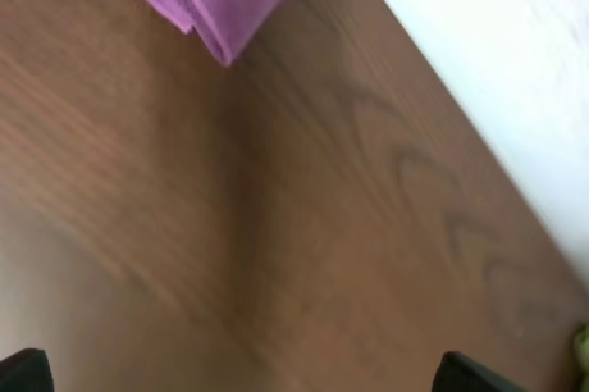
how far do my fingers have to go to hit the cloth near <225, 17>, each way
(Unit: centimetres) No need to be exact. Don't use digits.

left by one centimetre, up by eight centimetres, forward by twenty-seven centimetres

